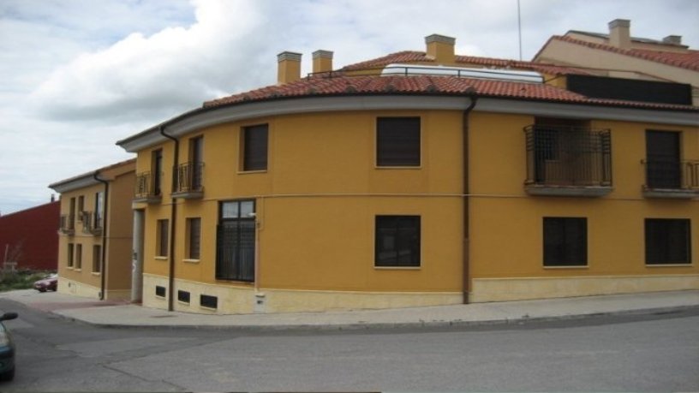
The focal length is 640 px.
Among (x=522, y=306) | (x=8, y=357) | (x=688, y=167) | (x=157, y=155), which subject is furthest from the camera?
(x=157, y=155)

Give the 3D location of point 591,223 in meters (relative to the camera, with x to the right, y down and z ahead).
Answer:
(6.39, 0.72, 16.97)

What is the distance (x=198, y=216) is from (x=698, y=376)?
1470 cm

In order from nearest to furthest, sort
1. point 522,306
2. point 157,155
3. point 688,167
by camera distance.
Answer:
point 522,306, point 688,167, point 157,155

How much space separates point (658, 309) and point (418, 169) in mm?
6256

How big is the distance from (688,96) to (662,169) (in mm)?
3605

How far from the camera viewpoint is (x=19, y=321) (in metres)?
20.2

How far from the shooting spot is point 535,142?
16.4 metres

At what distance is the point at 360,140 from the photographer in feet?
52.7

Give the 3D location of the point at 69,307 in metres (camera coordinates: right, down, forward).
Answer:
(-10.57, 4.21, 24.28)

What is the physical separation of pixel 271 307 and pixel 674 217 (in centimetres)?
1137

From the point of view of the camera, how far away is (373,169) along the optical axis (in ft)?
52.5

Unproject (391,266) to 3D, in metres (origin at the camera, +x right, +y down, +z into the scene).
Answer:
(1.03, 1.73, 15.85)

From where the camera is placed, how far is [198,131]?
19500 mm

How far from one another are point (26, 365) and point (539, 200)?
1212 centimetres

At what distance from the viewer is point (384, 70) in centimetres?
1973

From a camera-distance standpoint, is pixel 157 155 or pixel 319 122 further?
pixel 157 155

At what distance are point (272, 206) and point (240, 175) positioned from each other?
1507mm

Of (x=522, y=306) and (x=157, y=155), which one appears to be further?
(x=157, y=155)

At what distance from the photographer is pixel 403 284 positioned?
15.7 meters

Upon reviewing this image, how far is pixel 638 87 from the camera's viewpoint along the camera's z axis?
19297mm

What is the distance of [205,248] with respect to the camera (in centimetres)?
1870

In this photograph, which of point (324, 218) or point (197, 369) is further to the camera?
point (324, 218)
